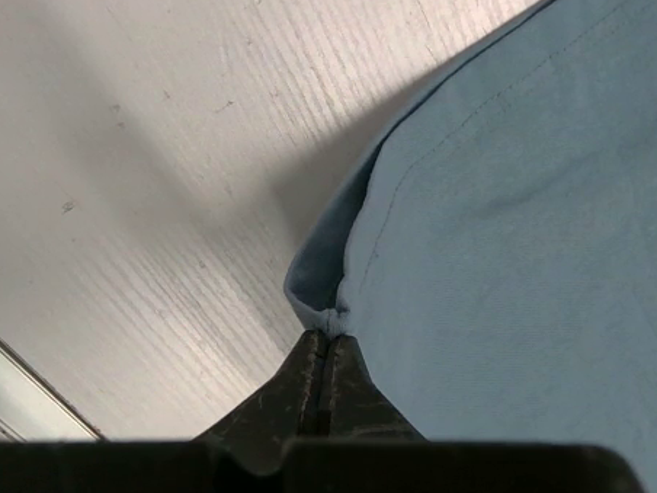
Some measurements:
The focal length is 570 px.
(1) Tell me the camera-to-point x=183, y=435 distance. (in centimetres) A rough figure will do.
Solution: 22
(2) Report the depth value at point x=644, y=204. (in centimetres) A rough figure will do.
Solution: 24
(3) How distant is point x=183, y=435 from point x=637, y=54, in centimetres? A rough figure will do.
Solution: 23
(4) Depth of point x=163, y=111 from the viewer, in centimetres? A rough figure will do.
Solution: 18
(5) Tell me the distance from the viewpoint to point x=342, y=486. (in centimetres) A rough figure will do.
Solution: 3
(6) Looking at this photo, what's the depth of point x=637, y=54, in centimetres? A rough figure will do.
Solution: 21
